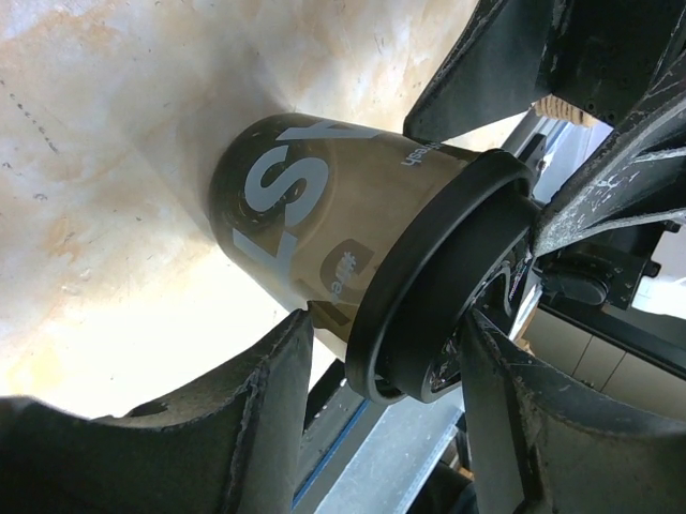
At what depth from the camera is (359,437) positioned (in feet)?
1.391

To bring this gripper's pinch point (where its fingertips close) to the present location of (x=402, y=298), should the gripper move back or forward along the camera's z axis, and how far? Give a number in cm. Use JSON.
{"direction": "back", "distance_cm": 3.2}

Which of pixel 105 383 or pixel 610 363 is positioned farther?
pixel 610 363

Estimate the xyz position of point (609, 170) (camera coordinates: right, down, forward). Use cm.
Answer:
(7.1, -2.3, 11.7)

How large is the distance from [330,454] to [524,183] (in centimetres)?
32.7

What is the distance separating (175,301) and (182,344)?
0.025 m

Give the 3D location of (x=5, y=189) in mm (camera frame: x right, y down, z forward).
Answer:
(-88, -18, 129)

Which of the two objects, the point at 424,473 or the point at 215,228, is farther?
the point at 424,473

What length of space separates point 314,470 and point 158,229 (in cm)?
28.6

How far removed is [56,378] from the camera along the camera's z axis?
16.5 centimetres

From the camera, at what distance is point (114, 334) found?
0.576 ft

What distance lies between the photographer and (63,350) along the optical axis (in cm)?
16.3

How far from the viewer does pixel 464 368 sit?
0.122 meters

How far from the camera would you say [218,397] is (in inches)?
3.14

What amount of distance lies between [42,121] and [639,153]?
16.0 centimetres

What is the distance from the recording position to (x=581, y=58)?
0.572 ft

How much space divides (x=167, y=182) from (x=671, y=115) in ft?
0.506

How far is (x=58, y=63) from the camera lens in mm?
125

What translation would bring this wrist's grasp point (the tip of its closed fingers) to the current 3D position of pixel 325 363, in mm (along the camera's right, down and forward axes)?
(-25, 54, 172)

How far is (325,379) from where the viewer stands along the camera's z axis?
1.106ft

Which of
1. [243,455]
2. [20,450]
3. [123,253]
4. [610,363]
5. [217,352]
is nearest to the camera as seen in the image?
[20,450]

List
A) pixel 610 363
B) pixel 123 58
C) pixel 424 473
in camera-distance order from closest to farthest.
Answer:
pixel 123 58 → pixel 424 473 → pixel 610 363

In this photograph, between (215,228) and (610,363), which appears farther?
(610,363)

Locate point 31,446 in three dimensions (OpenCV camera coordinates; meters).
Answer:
(-0.024, 0.014, 0.037)

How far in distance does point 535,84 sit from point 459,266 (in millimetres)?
108

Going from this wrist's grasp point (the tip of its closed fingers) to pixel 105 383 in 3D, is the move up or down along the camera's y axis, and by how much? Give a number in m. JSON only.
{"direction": "down", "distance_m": 0.029}

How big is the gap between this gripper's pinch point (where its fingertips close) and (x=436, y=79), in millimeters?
83
